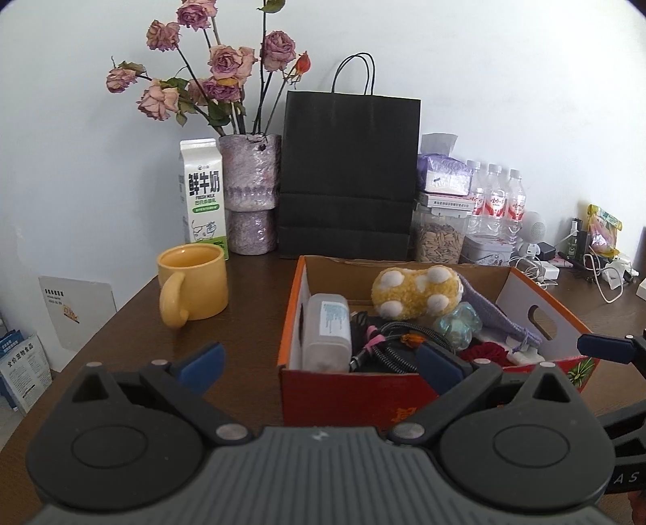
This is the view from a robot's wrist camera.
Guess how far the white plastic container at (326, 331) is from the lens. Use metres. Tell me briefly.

From the viewpoint of this photo, the white plastic container at (326, 331) is 0.251 m away.

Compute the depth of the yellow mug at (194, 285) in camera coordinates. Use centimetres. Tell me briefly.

Seen from the camera, the yellow mug at (194, 285) lies at a depth of 34.8 cm.

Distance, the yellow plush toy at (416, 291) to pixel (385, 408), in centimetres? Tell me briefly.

Taking depth into account, the yellow plush toy at (416, 291) and pixel (385, 408) are 13.9 cm apart.

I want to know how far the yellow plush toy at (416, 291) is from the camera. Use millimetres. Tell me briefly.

In camera coordinates, the yellow plush toy at (416, 291) has a depth of 307 mm.

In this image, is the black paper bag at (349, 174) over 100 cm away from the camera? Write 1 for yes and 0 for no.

0

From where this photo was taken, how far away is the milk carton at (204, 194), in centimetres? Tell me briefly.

In camera coordinates, the milk carton at (204, 194) has a depth of 49.9 cm.

